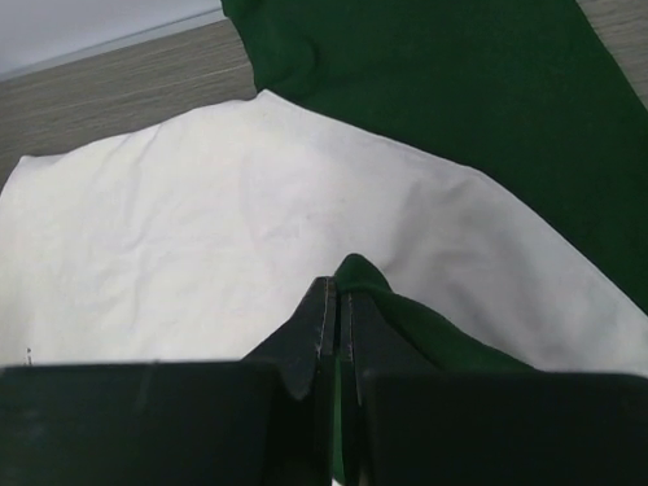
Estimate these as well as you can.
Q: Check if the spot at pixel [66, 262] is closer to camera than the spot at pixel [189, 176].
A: no
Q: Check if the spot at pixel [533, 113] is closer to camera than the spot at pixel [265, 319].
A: yes
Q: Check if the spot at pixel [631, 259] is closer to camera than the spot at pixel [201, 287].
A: yes
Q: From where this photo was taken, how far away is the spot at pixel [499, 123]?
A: 30 cm
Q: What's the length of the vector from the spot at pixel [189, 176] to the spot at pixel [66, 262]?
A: 17 cm
